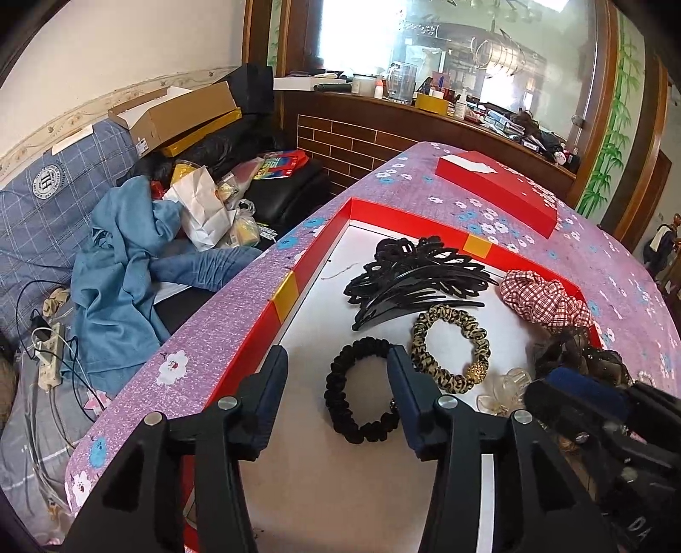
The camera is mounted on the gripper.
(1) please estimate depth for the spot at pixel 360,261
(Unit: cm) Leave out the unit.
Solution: 20.7
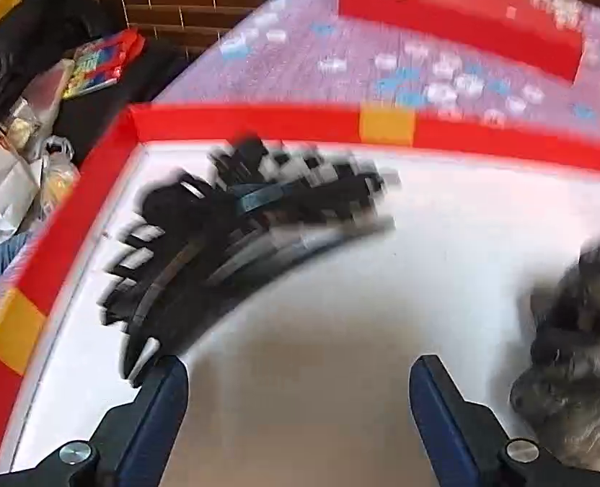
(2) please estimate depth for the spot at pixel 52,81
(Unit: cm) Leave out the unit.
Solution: 79.8
